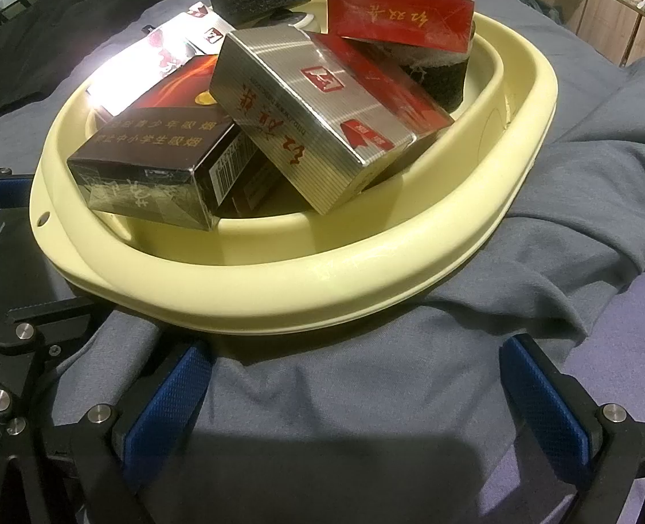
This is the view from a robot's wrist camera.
- the point at (536,290) camera range (inches): 3.9
- the point at (102,359) depth (from camera) (inches): 3.7
- the point at (482,454) depth (inches): 3.5
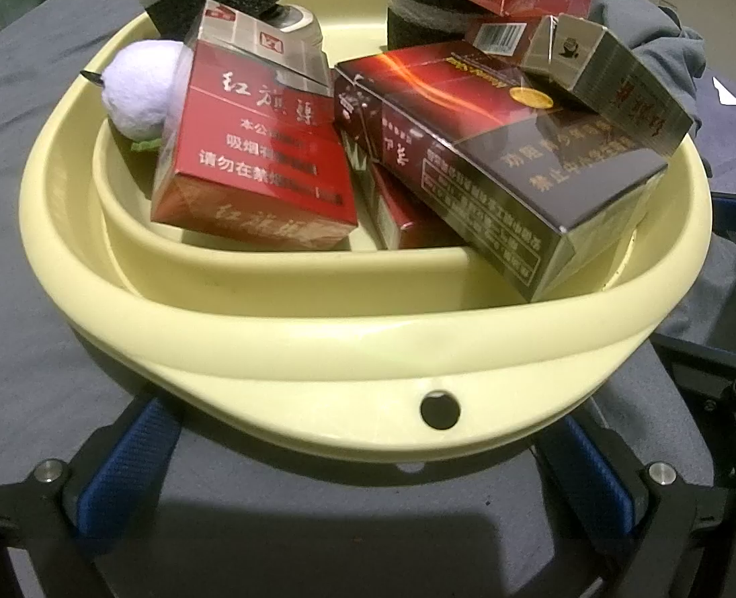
- the point at (378,404) camera range (inches): 2.9
- the point at (475,511) depth (from camera) (inches): 4.0
- the point at (637,401) depth (inches): 4.1
